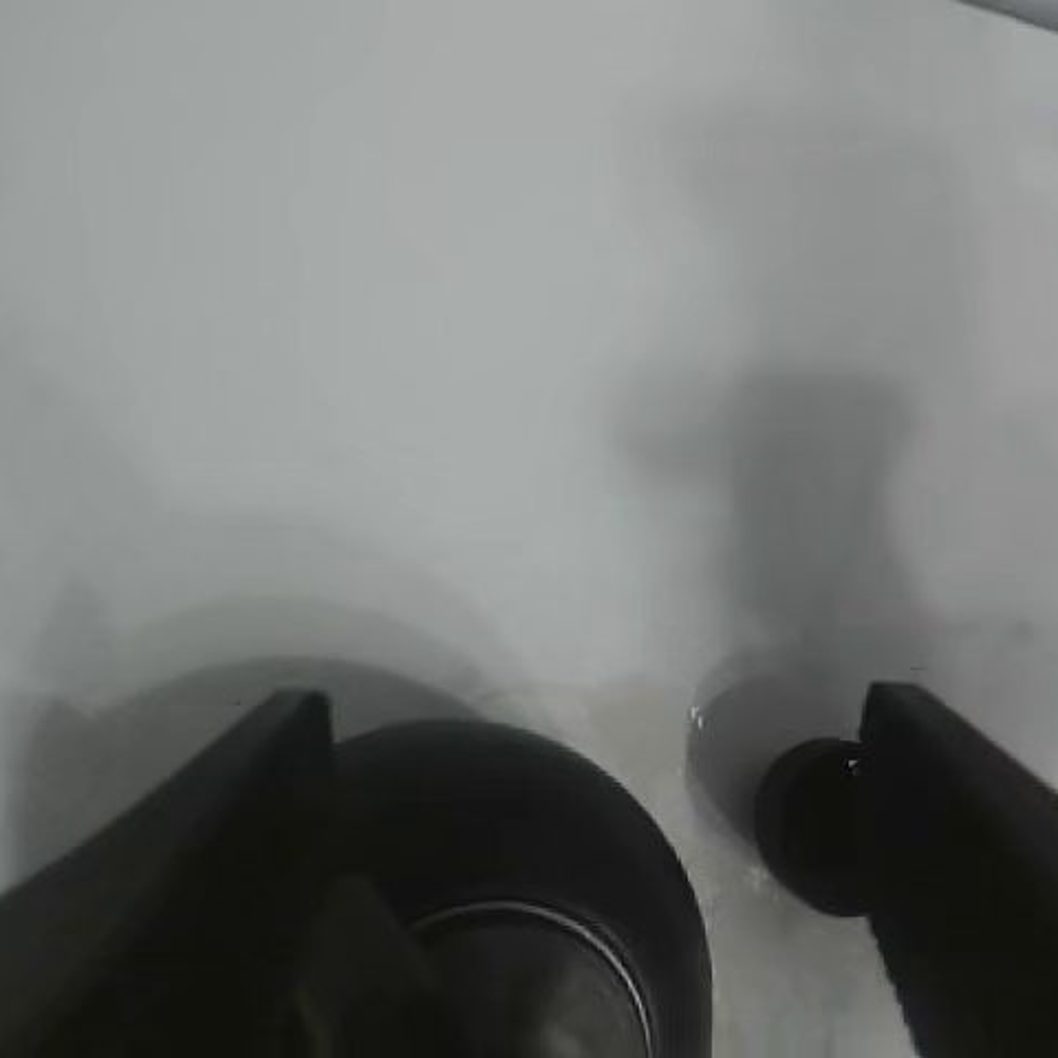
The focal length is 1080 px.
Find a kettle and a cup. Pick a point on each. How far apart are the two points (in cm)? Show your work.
Kettle: pixel (530, 884), depth ≈ 25.6 cm
Cup: pixel (814, 827), depth ≈ 35.6 cm
Gap across the image ≈ 8.9 cm
Depth gap = 35.6 − 25.6 = 10.0 cm
Straight-line distance = √(gap across the image² + depth gap²) = √(8.9² + 10.0²) = 13.4 cm
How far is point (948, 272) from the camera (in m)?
0.420
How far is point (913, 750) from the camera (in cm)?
10.1
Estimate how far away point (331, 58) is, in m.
0.356
